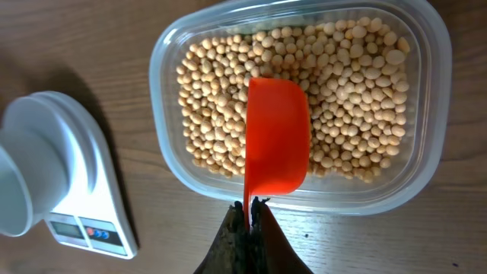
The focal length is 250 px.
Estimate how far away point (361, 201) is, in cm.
13.4
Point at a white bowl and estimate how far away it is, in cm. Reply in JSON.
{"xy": [34, 186], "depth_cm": 23.9}
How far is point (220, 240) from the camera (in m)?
0.07
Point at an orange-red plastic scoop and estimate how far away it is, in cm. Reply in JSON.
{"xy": [269, 144], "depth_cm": 9.7}
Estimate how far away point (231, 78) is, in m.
0.16
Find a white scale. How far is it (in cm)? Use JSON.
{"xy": [87, 221], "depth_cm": 32.2}
